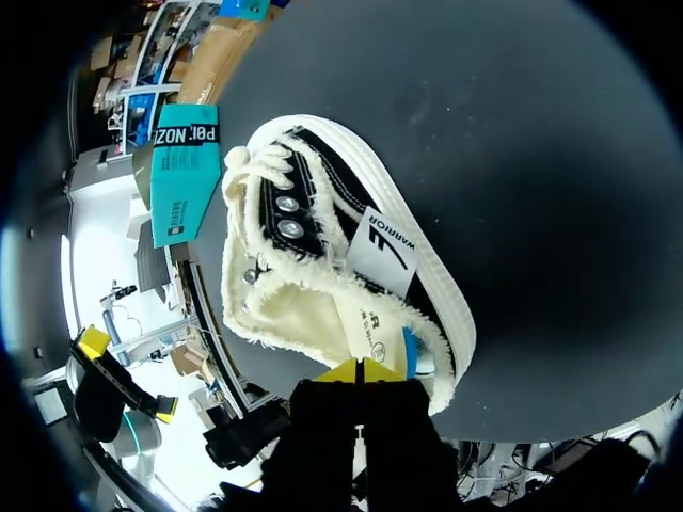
Which lies at a shorter distance from the camera: the point at (240,320) or the shoe seen at (321,245)? Answer in a sentence.
The shoe seen at (321,245) is the nearer one.
From where the camera stands, is the point at (315,377) or the point at (370,205) closer? Answer in a sentence.
The point at (370,205) is nearer the lens.
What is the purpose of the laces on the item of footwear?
Laces are normally used to fasten footwear securely to the foot.
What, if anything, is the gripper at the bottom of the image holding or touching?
Possibly the edge of the shoe
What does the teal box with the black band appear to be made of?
The teal box appears to be made of cardboard.
